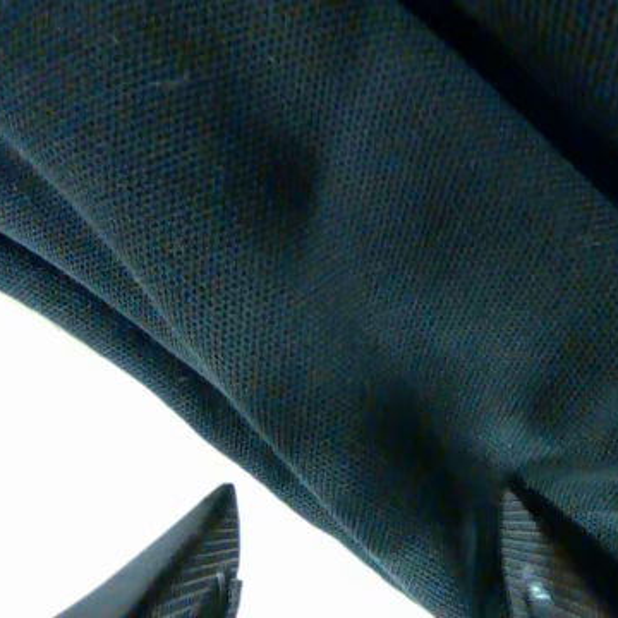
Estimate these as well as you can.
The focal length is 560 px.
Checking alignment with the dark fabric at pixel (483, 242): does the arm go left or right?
right
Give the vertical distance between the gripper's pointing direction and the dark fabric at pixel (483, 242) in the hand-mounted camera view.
up 46 millimetres
